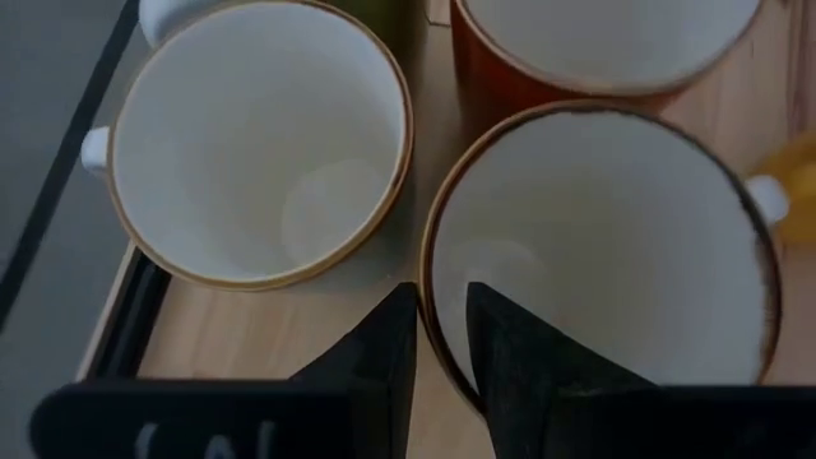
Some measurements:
how far is the white handle @ (x=94, y=144) away from the gripper tips
I need it in cm.
14.0 centimeters
